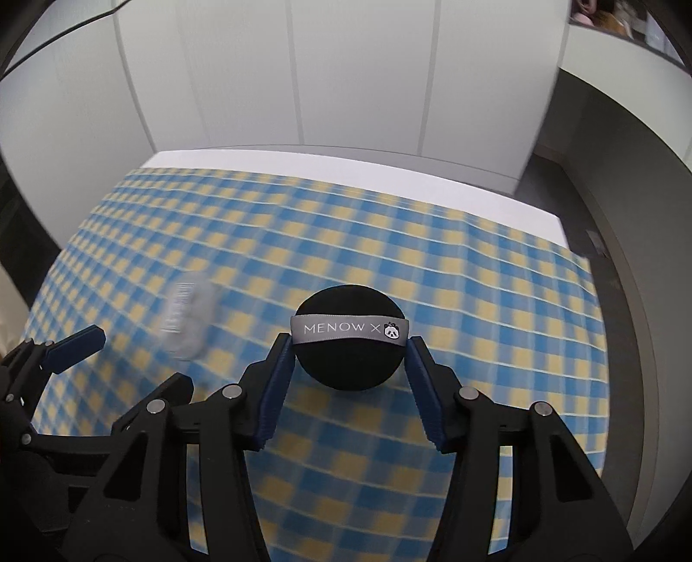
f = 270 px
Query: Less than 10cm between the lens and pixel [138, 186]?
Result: No
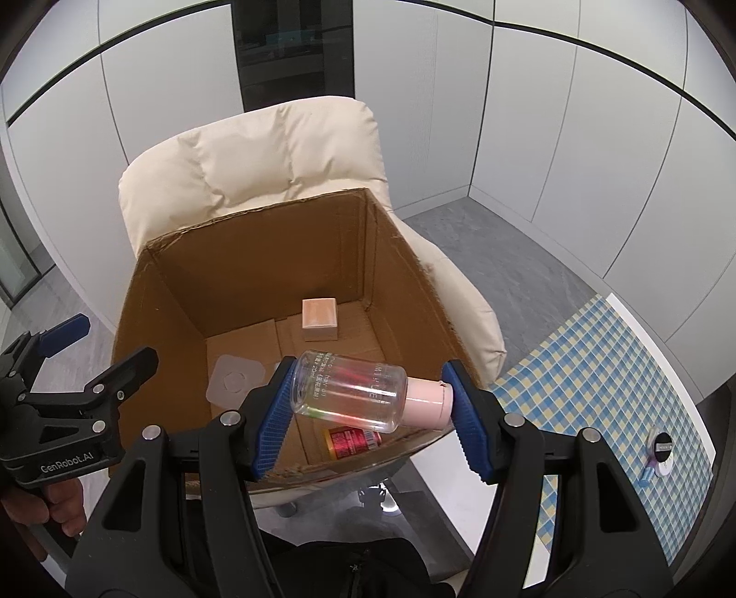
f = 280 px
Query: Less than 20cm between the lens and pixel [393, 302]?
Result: No
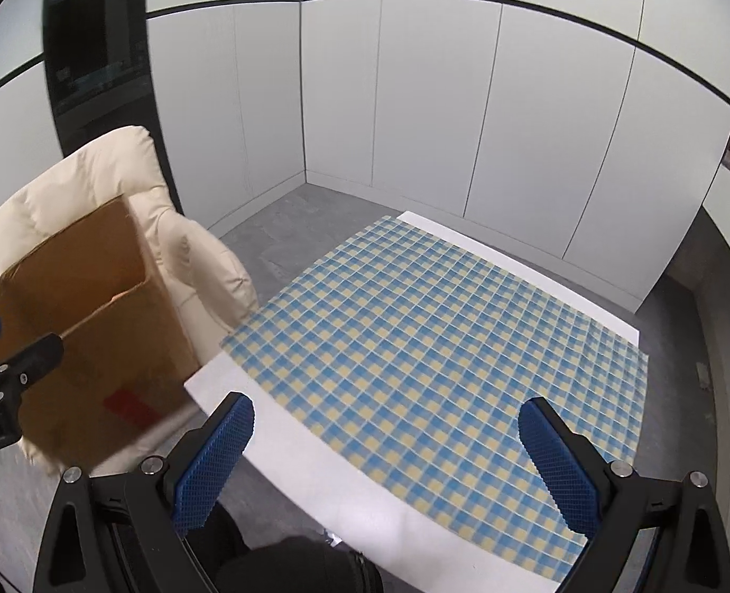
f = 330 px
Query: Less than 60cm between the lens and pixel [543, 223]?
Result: No
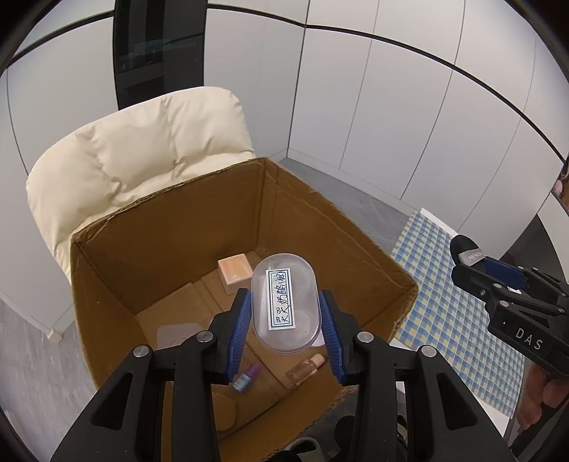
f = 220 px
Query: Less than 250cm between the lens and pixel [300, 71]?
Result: Yes
